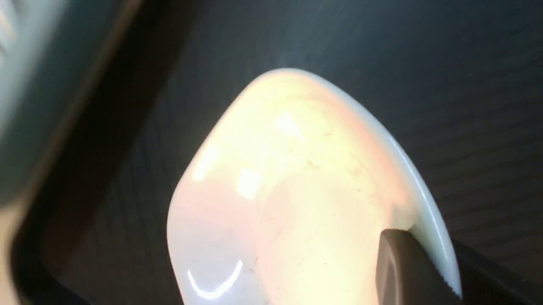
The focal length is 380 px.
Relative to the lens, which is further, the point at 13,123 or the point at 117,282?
the point at 117,282

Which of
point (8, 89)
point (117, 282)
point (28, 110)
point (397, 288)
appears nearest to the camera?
point (397, 288)

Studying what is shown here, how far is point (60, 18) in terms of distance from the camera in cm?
18.8

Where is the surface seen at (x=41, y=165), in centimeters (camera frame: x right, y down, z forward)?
(-14.6, 0.6, 24.4)

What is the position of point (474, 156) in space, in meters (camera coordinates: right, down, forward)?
(0.119, 0.000, 0.227)

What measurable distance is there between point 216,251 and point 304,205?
0.163ft

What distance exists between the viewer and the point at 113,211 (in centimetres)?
24.7

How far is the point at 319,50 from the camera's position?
23.8cm

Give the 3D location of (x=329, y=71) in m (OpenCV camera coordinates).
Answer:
(0.035, -0.053, 0.236)

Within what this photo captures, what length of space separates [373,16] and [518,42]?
0.279ft

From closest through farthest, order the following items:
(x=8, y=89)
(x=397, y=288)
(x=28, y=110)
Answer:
1. (x=397, y=288)
2. (x=8, y=89)
3. (x=28, y=110)

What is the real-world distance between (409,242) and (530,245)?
160mm

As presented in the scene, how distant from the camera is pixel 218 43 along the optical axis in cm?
24.3

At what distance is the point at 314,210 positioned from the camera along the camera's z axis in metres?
0.159

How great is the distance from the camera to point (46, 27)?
183 mm

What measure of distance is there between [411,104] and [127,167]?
0.595 ft

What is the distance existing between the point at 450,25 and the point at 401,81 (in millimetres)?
43

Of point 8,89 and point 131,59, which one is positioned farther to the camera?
point 131,59

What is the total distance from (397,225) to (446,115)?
5.12 inches

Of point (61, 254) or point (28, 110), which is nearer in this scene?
point (28, 110)

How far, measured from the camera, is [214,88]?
0.243 meters

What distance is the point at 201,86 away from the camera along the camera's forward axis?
9.61 inches

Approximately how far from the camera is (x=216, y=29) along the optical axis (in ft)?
0.797
